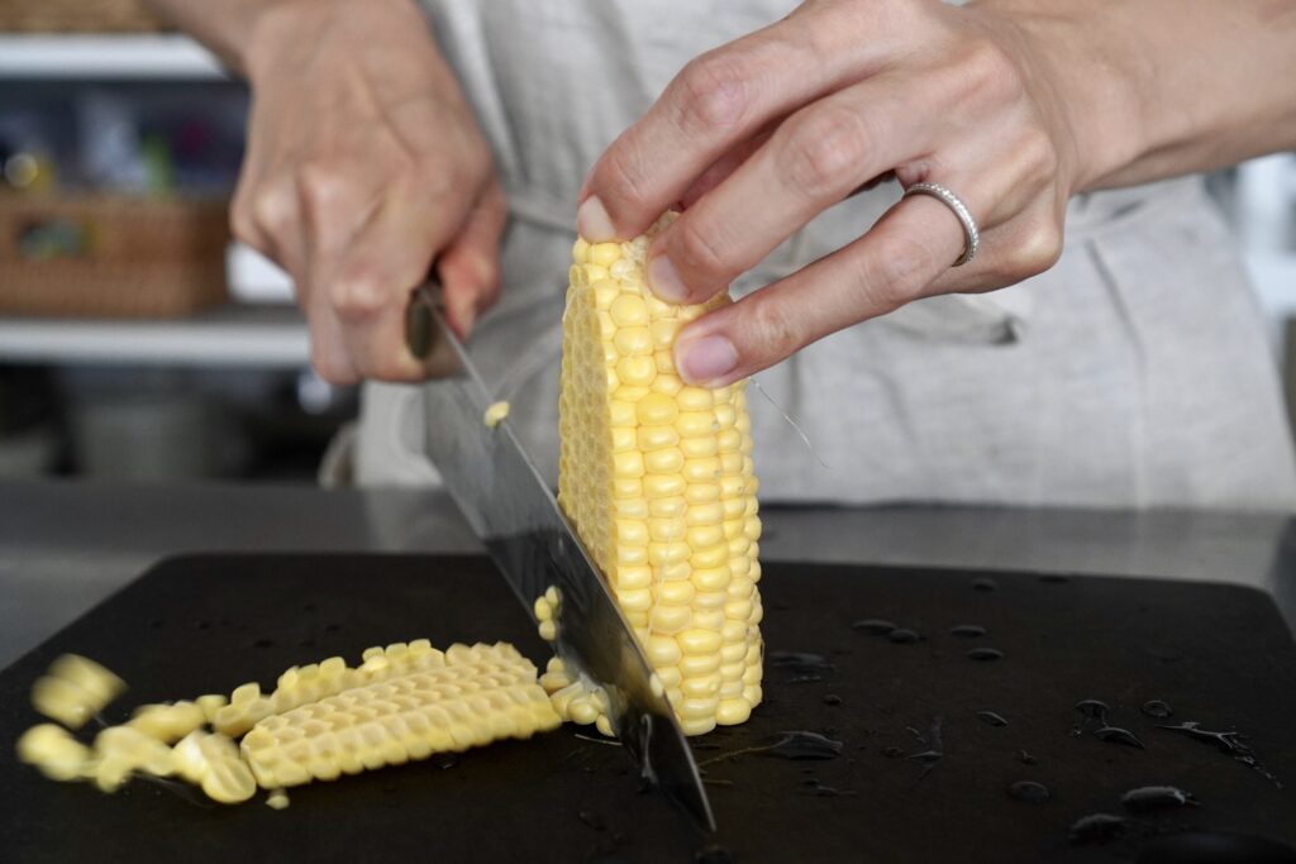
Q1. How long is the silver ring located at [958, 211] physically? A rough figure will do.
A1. Looks like 18 mm.

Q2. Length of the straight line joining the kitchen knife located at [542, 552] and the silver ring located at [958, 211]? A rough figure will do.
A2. The distance is about 135 mm.

